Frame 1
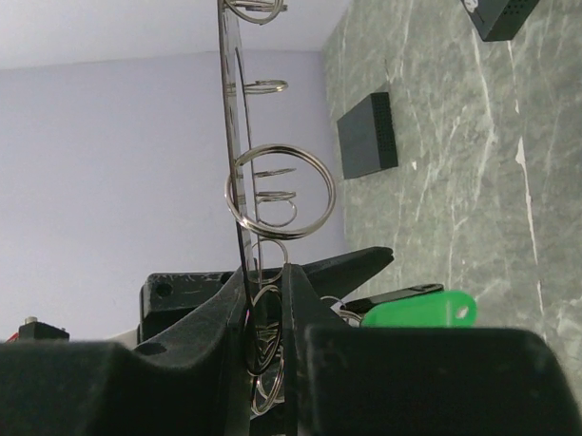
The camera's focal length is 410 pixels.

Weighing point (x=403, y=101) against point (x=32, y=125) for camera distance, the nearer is point (x=403, y=101).
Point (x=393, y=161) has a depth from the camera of 0.54m.
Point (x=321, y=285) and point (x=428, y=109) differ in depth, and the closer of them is point (x=321, y=285).
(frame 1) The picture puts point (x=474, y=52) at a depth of 0.36m.
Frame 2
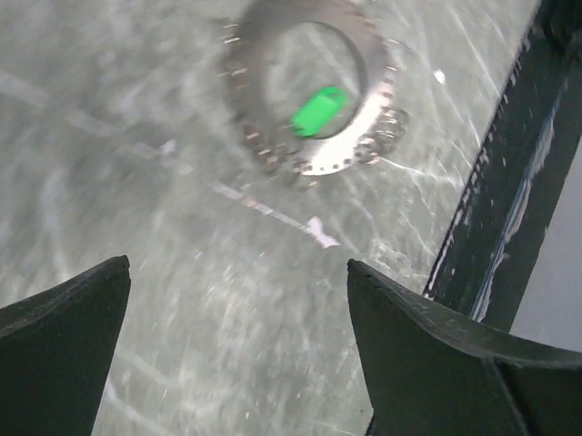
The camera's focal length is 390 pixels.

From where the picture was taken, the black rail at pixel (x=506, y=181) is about 0.40m away.
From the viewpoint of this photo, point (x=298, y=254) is 0.31m away.
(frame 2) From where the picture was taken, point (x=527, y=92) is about 0.40m away.
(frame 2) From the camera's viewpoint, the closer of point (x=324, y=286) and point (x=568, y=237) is point (x=324, y=286).
